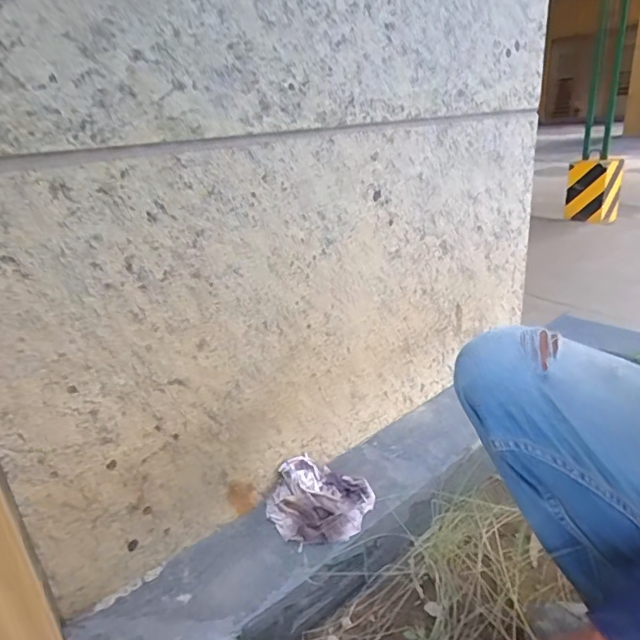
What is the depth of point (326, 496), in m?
0.71
